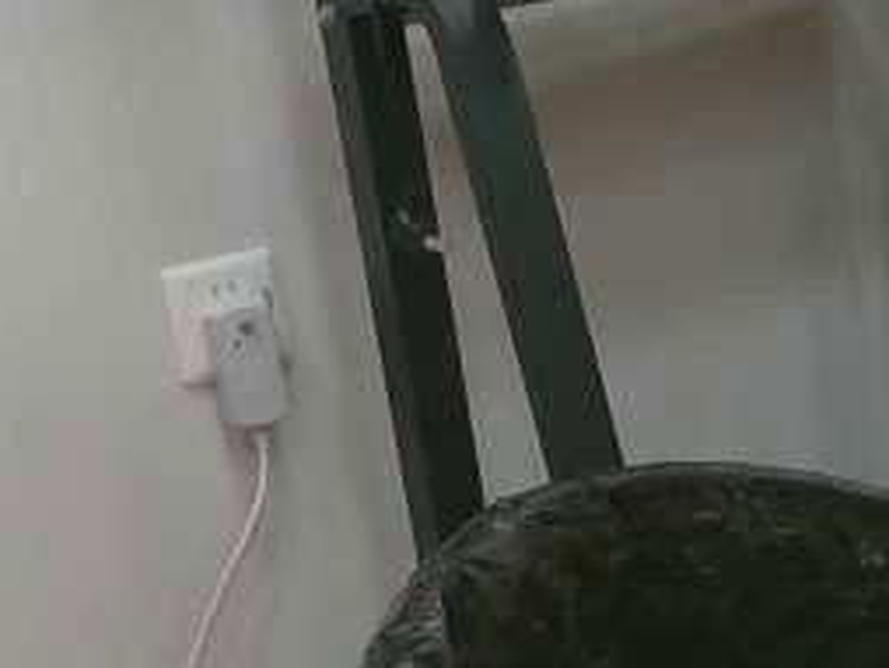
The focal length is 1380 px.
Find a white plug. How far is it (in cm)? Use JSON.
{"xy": [246, 344], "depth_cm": 97.2}
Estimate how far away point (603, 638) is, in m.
0.266
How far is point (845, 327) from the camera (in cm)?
120.8
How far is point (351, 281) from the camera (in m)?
1.035
